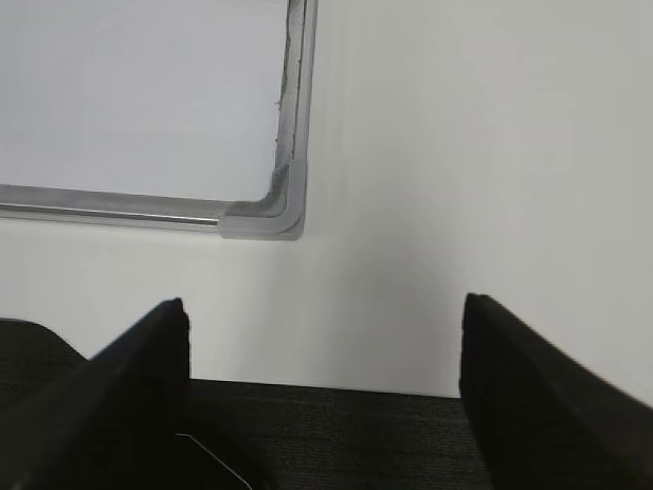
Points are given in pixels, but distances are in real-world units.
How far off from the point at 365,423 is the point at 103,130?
23.0 cm

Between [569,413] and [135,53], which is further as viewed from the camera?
[135,53]

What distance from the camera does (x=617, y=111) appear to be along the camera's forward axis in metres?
0.33

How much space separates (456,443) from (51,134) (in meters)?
0.29

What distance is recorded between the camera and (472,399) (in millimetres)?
115

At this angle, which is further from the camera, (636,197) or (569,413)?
(636,197)

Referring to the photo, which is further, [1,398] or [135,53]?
[135,53]

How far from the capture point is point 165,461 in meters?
0.11

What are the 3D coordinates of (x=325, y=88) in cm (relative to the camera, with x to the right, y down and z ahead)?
(-0.1, -10.2, 33.3)

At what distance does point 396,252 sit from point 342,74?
0.406 feet

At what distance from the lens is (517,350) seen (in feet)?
0.31

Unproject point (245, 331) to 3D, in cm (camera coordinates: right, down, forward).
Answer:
(-4.5, 4.8, 29.2)

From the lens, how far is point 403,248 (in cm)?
30.7

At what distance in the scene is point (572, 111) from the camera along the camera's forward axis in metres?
0.33

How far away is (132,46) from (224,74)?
64 millimetres

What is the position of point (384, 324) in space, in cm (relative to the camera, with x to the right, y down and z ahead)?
(3.3, 4.5, 29.5)

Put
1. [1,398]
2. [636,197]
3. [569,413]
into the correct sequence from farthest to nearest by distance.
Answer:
[636,197] > [1,398] > [569,413]

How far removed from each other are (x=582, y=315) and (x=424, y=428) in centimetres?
11.0

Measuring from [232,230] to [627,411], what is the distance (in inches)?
9.34

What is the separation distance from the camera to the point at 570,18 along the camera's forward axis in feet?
1.16

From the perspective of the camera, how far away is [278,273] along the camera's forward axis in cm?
30.1

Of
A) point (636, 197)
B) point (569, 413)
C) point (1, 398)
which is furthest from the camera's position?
point (636, 197)

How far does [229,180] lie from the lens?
12.00 inches
